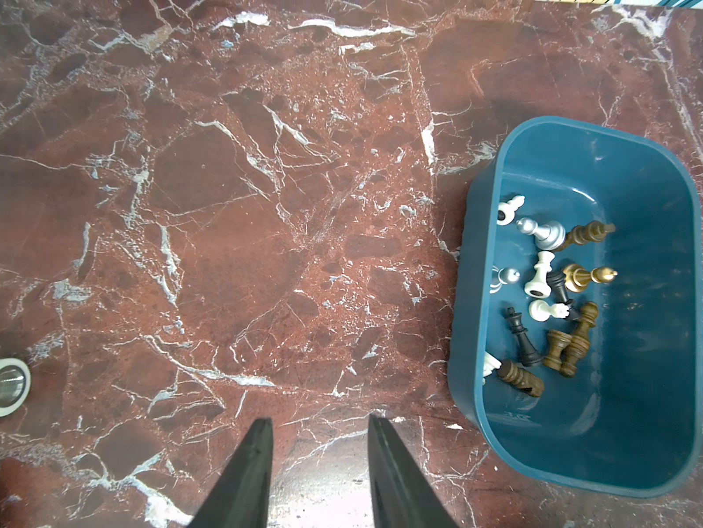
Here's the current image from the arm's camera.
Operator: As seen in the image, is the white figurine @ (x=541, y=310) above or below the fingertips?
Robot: Above
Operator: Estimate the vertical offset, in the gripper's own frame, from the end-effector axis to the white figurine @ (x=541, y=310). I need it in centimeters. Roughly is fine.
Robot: Down 7 centimeters
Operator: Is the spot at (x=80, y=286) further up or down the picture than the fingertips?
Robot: Up
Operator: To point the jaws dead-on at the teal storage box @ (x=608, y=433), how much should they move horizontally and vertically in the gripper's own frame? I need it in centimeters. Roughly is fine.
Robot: Right 24 centimeters, down 14 centimeters
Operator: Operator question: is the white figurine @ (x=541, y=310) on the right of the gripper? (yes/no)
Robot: Yes
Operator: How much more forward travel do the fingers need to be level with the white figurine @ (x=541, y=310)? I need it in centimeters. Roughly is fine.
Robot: 16 centimeters
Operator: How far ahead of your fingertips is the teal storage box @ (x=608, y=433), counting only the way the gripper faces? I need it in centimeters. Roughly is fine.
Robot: 10 centimeters
